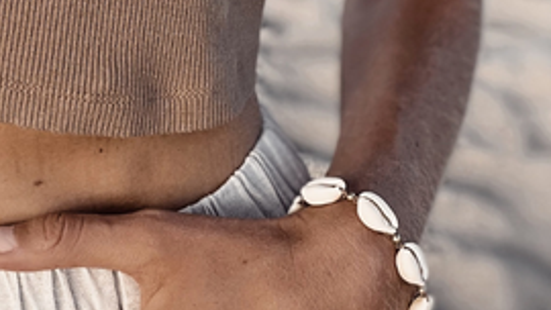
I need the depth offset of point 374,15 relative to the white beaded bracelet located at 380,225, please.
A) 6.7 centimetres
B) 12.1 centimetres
B)
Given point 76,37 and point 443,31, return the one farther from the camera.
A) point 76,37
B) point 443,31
B)
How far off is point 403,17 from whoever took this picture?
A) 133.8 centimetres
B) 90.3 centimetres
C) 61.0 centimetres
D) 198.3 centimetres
C)
